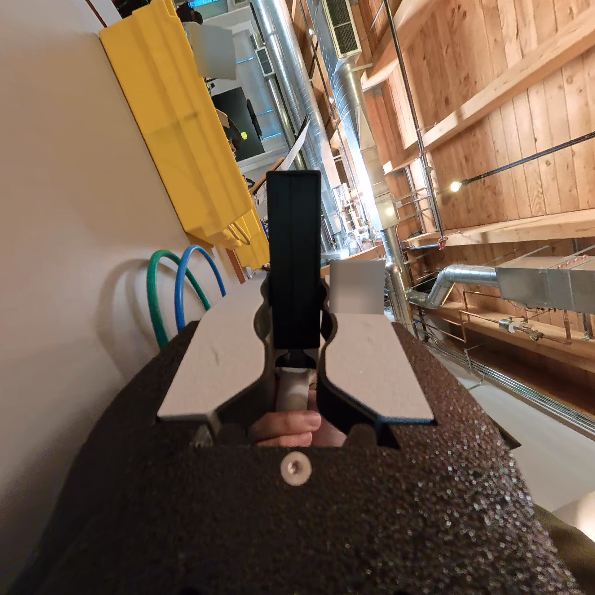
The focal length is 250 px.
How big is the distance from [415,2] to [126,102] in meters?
3.685

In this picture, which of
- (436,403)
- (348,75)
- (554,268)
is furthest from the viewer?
(348,75)

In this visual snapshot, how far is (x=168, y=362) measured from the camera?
0.250 feet

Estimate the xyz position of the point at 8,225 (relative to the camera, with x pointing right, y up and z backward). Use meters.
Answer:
(-0.117, 0.029, -0.101)

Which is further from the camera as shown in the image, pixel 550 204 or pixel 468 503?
pixel 550 204

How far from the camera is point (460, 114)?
240.9cm

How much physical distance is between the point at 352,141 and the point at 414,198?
4.493ft

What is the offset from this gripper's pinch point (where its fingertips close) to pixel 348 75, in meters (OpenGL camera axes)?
(0.664, 2.899, -3.128)

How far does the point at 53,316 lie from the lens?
0.105 m

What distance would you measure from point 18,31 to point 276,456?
0.286m

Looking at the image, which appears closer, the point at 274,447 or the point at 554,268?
the point at 274,447

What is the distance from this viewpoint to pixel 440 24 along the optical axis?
2.659 m

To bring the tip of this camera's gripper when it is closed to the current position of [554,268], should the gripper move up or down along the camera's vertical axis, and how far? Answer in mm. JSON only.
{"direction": "up", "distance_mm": 193}

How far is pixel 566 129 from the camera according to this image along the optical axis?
201.9cm

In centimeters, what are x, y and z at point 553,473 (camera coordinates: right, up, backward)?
(216.4, -148.4, -210.7)

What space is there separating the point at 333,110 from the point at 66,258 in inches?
222.98

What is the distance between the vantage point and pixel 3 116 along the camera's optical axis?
0.393 feet

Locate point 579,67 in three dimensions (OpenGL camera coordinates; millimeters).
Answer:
(2064, 1684, -1824)

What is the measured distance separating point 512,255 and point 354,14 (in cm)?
418.2

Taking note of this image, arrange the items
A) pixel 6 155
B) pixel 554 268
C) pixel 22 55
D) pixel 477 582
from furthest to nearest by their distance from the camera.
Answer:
pixel 554 268 → pixel 22 55 → pixel 6 155 → pixel 477 582

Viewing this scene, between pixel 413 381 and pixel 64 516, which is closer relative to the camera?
pixel 64 516

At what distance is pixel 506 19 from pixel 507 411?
3730mm

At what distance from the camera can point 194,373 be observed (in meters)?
0.073

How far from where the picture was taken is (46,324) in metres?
0.100

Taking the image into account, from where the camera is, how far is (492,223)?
296.7 cm

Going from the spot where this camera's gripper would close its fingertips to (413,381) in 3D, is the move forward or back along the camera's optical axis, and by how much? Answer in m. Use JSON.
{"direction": "back", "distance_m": 0.072}

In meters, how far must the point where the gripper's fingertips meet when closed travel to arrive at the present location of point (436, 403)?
0.094
